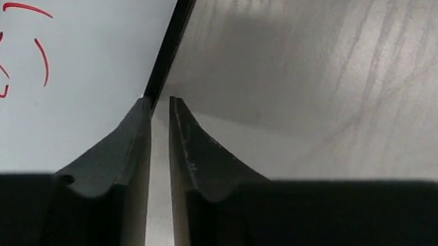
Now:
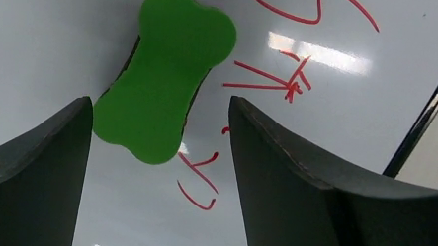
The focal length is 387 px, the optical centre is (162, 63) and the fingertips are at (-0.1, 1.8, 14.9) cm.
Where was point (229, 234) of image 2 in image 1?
[26, 125]
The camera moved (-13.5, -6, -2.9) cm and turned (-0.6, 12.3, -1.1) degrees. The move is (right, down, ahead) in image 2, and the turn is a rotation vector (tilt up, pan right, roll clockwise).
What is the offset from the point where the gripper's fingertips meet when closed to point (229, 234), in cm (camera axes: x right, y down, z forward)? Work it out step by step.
Same point in image 1: (26, 125)
Lens distortion: small
Corrected for the turn = (26, 125) rotated by (0.6, -12.3, 1.1) degrees = (-78, 124)
Parallax in x = -78 - 229 = -307 px
Pixels from centre = -78 - 162 = -240 px
Depth = (focal length · move right - pixels from centre · move ahead) / parallax = (387 · (-13.5) - (-240) · (-2.9)) / (-307) = (-5224.5 - 696) / (-307) = -5920.5 / (-307) = 19.3 cm
Right of the camera = (x - centre x) · depth / focal length = (229 - 162) · 19.3 / 387 = 3.3 cm
Down from the camera = (y - centre y) · depth / focal length = (234 - 63) · 19.3 / 387 = 8.5 cm
Offset = (right, down, depth) - fingertips = (3.3, 8.5, 19.3) - (-0.1, 1.8, 14.9) = (3.4, 6.7, 4.4) cm
Between the fingers? no
